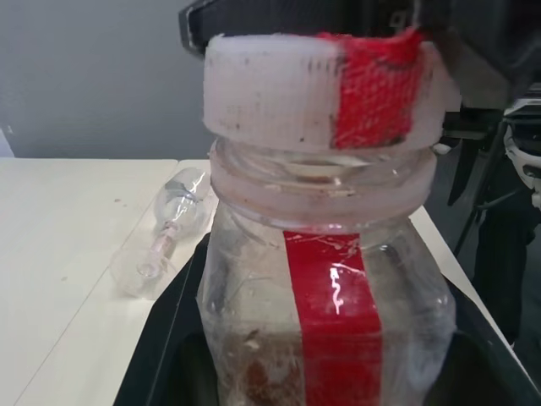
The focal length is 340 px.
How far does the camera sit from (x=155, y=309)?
0.222 feet

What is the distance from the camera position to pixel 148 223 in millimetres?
431

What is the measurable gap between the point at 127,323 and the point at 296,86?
0.31 metres

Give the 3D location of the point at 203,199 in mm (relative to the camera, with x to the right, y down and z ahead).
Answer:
(-84, -7, 419)

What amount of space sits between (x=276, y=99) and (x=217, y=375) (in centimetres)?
5.3

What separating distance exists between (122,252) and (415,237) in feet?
1.22

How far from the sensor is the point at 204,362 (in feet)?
0.20

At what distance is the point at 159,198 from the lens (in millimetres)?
393

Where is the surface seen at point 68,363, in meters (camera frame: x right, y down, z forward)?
(-0.166, 0.131, 0.271)

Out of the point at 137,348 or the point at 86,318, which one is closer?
the point at 137,348

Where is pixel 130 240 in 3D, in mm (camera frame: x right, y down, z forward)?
(-170, 44, 403)

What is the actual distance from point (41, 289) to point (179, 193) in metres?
0.17

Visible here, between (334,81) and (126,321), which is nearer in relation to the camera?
(334,81)

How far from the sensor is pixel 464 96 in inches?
2.69

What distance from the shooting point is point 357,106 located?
0.198ft

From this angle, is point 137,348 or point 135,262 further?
point 135,262

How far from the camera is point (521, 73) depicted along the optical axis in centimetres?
6.5

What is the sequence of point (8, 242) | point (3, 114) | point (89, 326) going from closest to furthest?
point (89, 326)
point (8, 242)
point (3, 114)

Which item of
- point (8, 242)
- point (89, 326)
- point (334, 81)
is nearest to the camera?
point (334, 81)

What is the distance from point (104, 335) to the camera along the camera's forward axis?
0.29 m

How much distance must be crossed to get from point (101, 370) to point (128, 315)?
5.3cm

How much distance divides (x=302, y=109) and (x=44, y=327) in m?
0.35

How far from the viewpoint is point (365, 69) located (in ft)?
0.19
